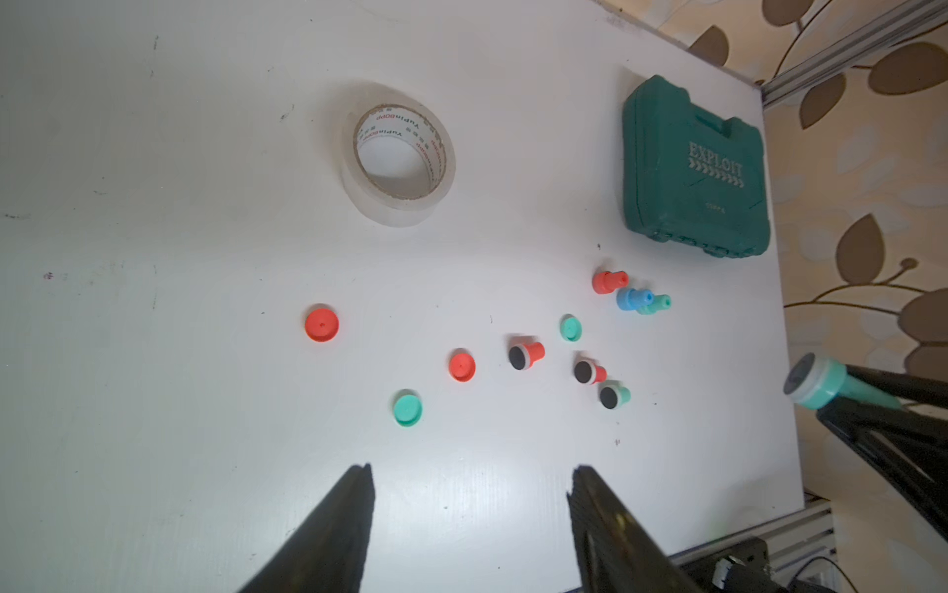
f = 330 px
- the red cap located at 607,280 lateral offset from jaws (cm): right by 16
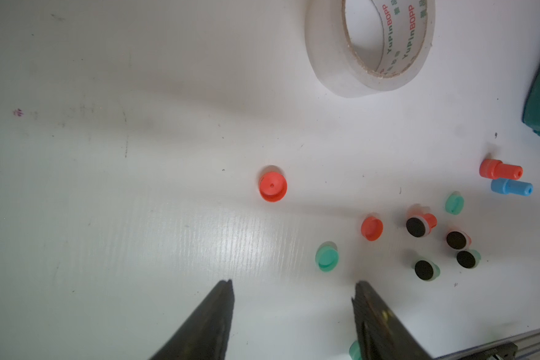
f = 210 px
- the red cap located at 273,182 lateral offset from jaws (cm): left by 2
